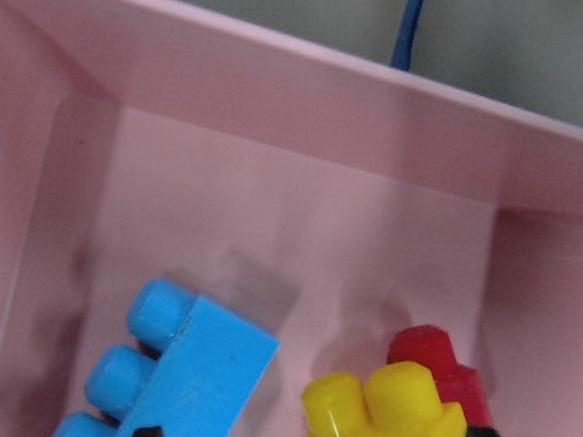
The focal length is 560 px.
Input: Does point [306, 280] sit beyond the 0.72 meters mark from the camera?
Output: Nope
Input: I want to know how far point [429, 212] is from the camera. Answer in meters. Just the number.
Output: 0.306
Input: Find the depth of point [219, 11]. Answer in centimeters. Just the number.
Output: 29.3
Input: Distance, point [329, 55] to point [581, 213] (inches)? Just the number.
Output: 7.7
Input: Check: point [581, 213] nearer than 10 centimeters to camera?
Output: Nope
